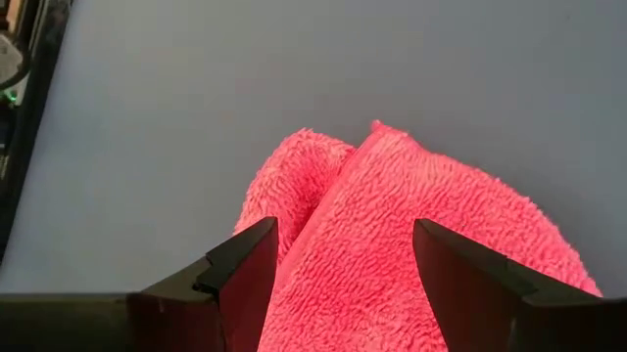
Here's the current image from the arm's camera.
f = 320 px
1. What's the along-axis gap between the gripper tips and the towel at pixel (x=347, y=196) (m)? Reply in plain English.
Moving straight along its axis, the tool tip reaches the level of the towel at pixel (x=347, y=196) after 0.032m.
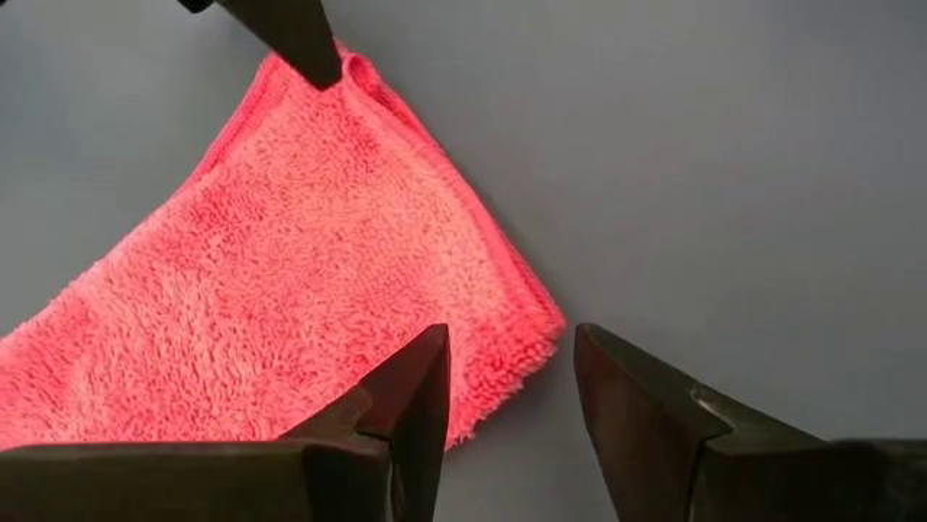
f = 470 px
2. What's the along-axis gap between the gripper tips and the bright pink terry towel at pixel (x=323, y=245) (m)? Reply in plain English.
Moving straight along its axis, the tool tip reaches the level of the bright pink terry towel at pixel (x=323, y=245) after 0.060m.
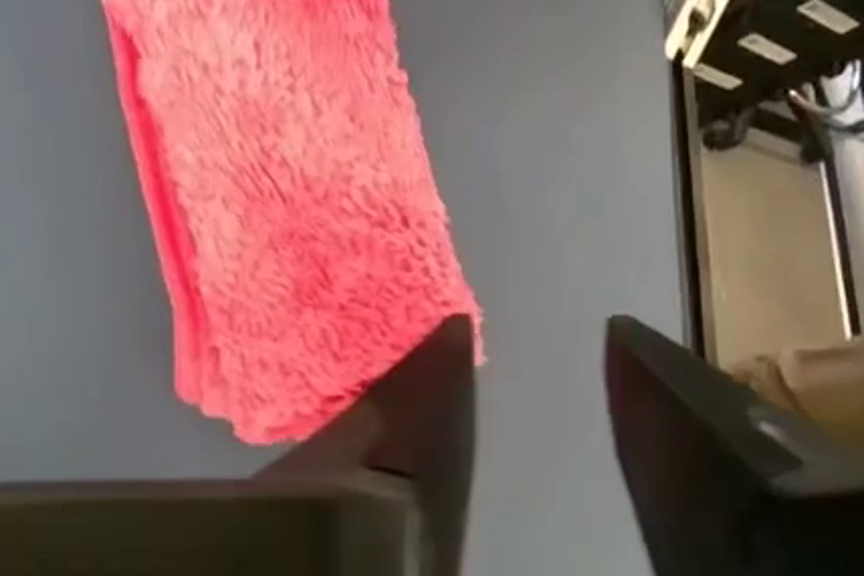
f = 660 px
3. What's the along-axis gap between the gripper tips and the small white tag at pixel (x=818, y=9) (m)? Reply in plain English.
Moving straight along its axis, the tool tip reaches the level of the small white tag at pixel (x=818, y=9) after 0.338m.
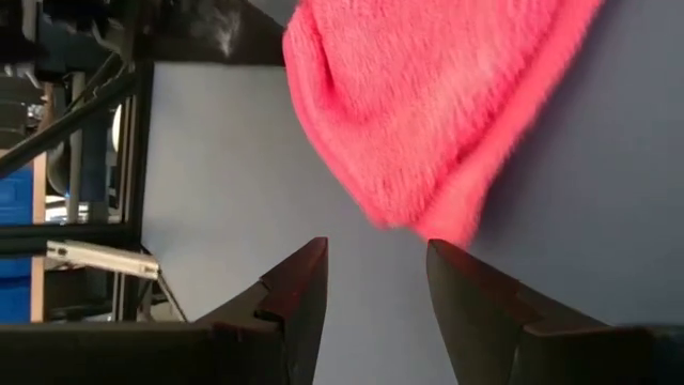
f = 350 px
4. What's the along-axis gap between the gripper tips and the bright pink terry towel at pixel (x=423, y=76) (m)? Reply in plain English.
Moving straight along its axis, the tool tip reaches the level of the bright pink terry towel at pixel (x=423, y=76) after 0.032m.
